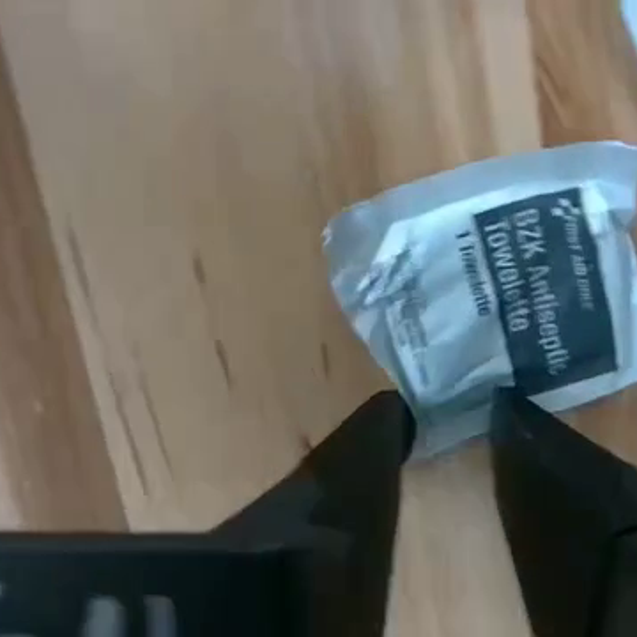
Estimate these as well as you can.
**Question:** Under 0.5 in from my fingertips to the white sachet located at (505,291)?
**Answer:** No.

